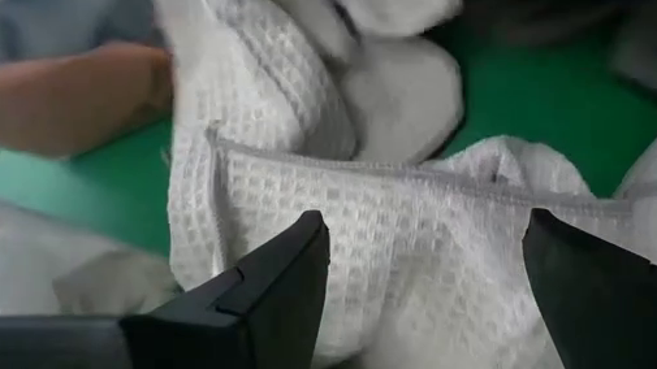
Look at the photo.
Prompt: Moving the orange towel at <72, 98> the greatest distance sideways to touch a side border, which border, right or left, would it touch?
[A] right
[B] left
Response: A

Prompt: Which side of the frame should the arm head for if it wants to touch the orange towel at <72, 98>: right or left?
[A] right
[B] left
Response: B

